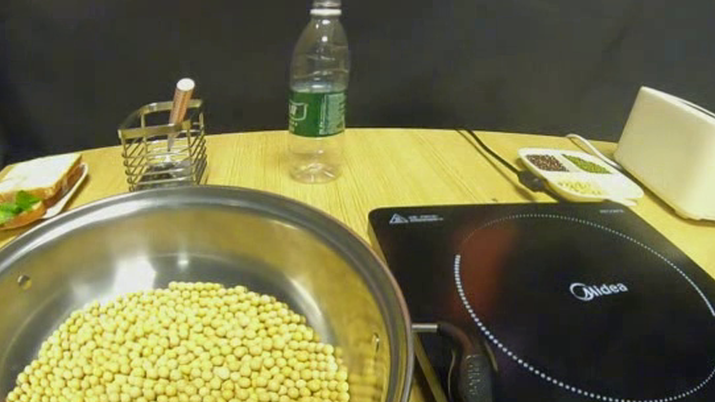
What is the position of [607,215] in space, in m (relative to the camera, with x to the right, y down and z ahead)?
(0.226, 0.008, 0.337)

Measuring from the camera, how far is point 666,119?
1.513 ft

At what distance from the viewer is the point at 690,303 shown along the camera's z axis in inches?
8.88

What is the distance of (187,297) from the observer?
259 millimetres

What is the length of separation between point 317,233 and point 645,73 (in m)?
0.88

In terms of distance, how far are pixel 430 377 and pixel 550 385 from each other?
62 mm

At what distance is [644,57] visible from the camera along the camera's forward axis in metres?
0.71

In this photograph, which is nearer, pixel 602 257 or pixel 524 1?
pixel 602 257

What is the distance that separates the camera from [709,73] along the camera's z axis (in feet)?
2.33

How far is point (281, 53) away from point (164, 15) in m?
0.22

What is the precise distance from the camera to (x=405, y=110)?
0.74m

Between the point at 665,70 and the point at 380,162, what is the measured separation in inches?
28.87

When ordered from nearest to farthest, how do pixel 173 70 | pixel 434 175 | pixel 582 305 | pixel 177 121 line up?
1. pixel 582 305
2. pixel 177 121
3. pixel 434 175
4. pixel 173 70

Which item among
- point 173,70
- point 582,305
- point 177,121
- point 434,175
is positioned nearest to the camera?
point 582,305

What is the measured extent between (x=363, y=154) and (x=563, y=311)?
0.37m

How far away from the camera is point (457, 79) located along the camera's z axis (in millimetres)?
722

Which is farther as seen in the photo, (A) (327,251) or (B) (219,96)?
(B) (219,96)

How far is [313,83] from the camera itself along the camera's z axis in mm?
432

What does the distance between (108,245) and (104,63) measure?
52.9 cm

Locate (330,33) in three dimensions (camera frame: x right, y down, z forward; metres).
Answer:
(-0.035, -0.204, 0.420)

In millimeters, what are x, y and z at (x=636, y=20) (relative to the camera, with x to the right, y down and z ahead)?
(539, -461, 662)

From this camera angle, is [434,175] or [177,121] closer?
[177,121]

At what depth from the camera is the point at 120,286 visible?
0.26 m
